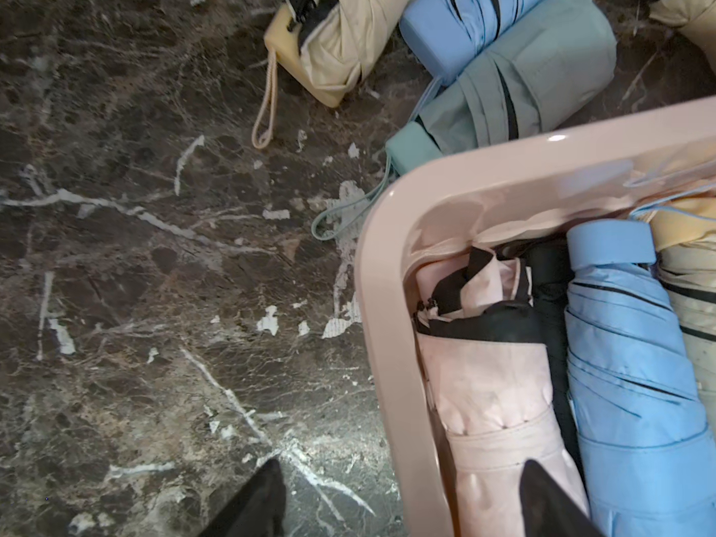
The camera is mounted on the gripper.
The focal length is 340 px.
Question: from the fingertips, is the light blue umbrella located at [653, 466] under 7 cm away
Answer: no

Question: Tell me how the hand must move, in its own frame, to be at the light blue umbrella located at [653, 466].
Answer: 11.9 cm to the right, 5.6 cm down and 4.4 cm forward

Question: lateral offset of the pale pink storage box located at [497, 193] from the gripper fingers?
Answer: 3.0 cm to the right

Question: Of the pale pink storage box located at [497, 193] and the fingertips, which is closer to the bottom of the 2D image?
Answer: the fingertips

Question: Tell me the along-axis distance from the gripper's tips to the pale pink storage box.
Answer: around 4.3 cm

